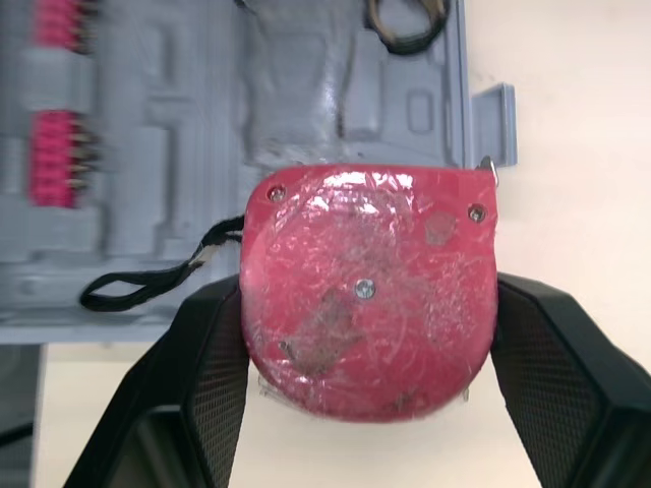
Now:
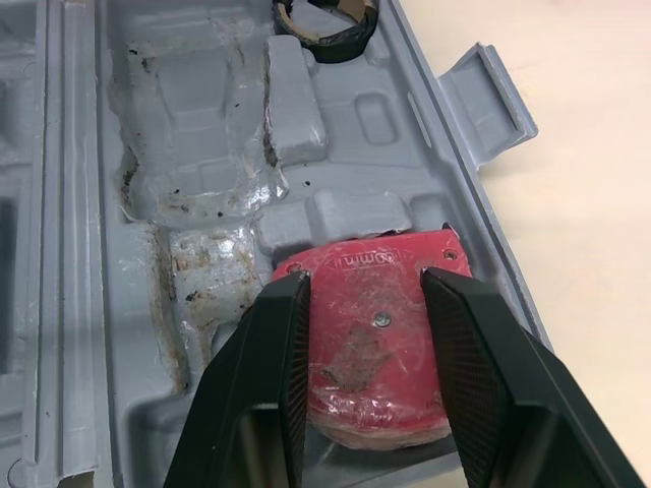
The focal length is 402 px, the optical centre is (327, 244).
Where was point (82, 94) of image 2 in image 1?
[221, 53]
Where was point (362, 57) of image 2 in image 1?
[424, 55]
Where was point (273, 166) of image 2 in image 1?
[339, 137]
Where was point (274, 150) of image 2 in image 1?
[342, 128]
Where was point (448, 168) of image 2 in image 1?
[454, 166]
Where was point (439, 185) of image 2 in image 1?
hidden
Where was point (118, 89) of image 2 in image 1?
[244, 50]
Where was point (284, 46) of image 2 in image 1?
[368, 40]
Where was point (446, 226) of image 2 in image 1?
moved
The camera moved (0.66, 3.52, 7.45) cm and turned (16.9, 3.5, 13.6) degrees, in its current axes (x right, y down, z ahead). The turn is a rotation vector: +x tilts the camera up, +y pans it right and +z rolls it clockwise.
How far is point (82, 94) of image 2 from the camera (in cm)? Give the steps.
In image 1: (221, 53)
Lens distortion: small
Without the rotation = (221, 53) rotated by (-16.9, -3.5, -13.6) degrees = (178, 211)
Parallax in y = 211 − 94 = 117 px
Pixels from centre = 211 − 244 = -33 px
Depth = (focal length × move down − pixels from centre × move ahead) / parallax = (402 × 3.52 − (-33) × 7.45) / 117 = (1415.04 − (-245.85)) / 117 = 1660.89 / 117 = 14.2 cm
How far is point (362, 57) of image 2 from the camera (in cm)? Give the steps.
In image 1: (424, 55)
Lens distortion: small
Without the rotation = (424, 55) rotated by (-16.9, -3.5, -13.6) degrees = (362, 173)
Parallax in y = 173 − 57 = 116 px
Pixels from centre = 173 − 244 = -71 px
Depth = (focal length × move down − pixels from centre × move ahead) / parallax = (402 × 3.52 − (-71) × 7.45) / 116 = (1415.04 − (-528.95)) / 116 = 1943.99 / 116 = 16.8 cm
